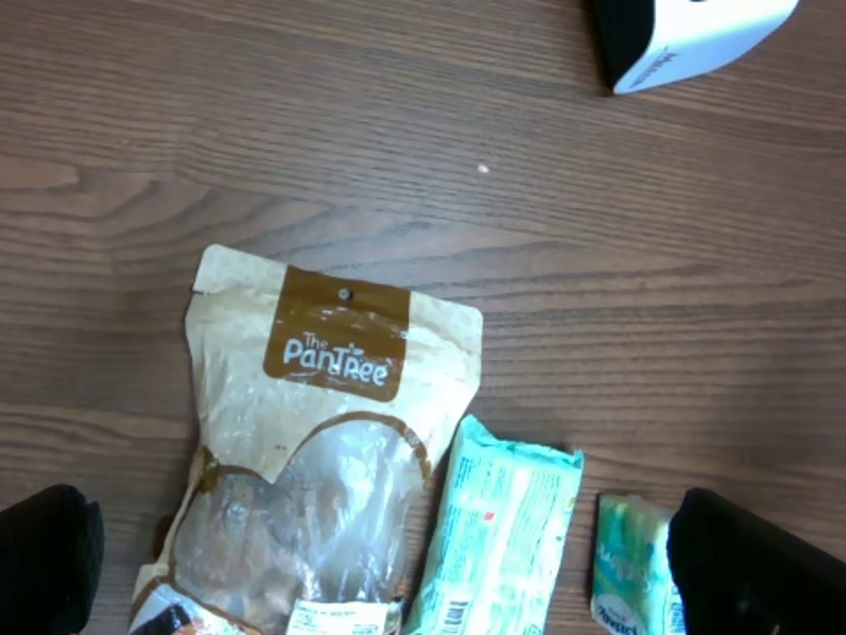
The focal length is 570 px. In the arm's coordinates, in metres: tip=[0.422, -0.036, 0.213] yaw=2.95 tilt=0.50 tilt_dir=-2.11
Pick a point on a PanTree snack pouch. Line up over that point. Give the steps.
PanTree snack pouch: at (339, 360)
Where the gripper would land: (293, 391)
Offset right in the image ≈ 0.023 m
Offset up in the image ≈ 0.015 m
Image right, in the arm's axes = (cos(yaw), sin(yaw)) = (cos(2.95), sin(2.95)) = (-0.982, 0.190)
Image up, in the arm's axes = (-sin(yaw), cos(yaw)) = (-0.190, -0.982)
Move = offset right × image right + offset up × image up = 0.023 × (-0.982, 0.190) + 0.015 × (-0.190, -0.982) = (-0.025, -0.010) m
Goal = tip + move = (0.422, -0.036) + (-0.025, -0.010) = (0.397, -0.046) m
Distance to move = √((-0.025)² + (-0.010)²) = 0.027 m
Lined up before moving (within 0.02 m)? 0.027 ≥ 0.02, so no
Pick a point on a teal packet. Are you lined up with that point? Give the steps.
Teal packet: at (512, 491)
Where the gripper would land: (293, 391)
Offset right in the image ≈ 0.117 m
Offset up in the image ≈ -0.055 m
Image right, in the arm's axes = (cos(yaw), sin(yaw)) = (cos(2.95), sin(2.95)) = (-0.982, 0.190)
Image up, in the arm's axes = (-sin(yaw), cos(yaw)) = (-0.190, -0.982)
Move = offset right × image right + offset up × image up = 0.117 × (-0.982, 0.190) + (-0.055) × (-0.190, -0.982) = (-0.104, 0.076) m
Goal = tip + move = (0.422, -0.036) + (-0.104, 0.076) = (0.318, 0.040) m
Distance to move = √((-0.104)² + 0.076²) = 0.129 m
Lined up (within 0.02 m)? 0.129 ≥ 0.02, so no
